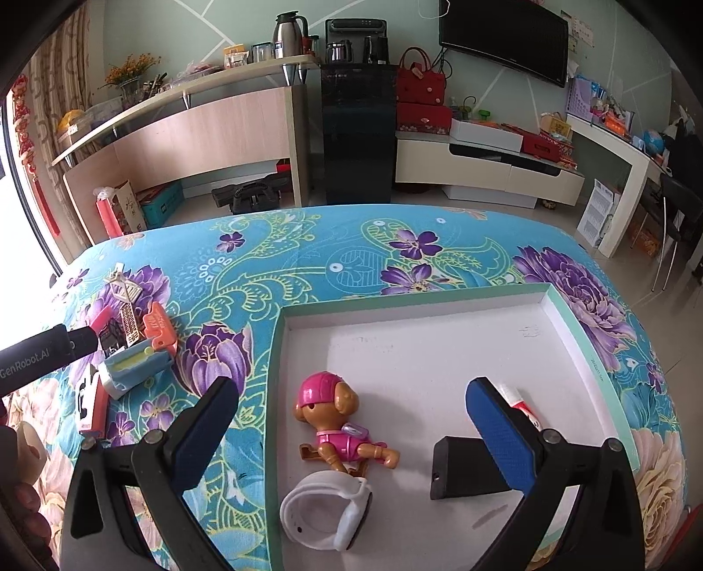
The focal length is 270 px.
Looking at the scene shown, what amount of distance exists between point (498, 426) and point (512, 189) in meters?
1.613

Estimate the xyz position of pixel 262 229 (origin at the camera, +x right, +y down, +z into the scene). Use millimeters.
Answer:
(-125, -102, 358)

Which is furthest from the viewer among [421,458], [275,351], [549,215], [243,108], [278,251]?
[549,215]

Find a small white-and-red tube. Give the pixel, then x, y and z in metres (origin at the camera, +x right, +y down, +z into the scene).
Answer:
[521, 400], at (0.134, 0.077, 0.170)

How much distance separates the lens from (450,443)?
0.144m

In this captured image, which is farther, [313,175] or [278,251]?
[313,175]

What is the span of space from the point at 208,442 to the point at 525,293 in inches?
12.03

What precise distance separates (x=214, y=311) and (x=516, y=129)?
182.3 cm

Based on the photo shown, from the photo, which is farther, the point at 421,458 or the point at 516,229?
the point at 516,229

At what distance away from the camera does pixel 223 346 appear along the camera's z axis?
9.38 inches

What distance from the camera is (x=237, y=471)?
15.8 centimetres

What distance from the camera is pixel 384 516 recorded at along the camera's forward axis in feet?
0.450

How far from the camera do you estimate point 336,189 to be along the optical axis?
1236 millimetres

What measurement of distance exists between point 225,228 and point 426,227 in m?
0.297

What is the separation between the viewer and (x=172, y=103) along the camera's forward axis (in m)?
1.006

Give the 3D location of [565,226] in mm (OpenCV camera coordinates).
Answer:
(1390, -490, 1280)

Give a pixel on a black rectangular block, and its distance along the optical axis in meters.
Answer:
(462, 466), 0.133 meters

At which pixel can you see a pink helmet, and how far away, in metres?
(320, 389), 0.166 metres

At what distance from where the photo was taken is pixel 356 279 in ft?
0.971

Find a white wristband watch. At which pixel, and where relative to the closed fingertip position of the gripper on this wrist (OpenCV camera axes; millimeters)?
(325, 514), offset (-18, 106, 10)

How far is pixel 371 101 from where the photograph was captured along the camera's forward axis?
2.990 ft
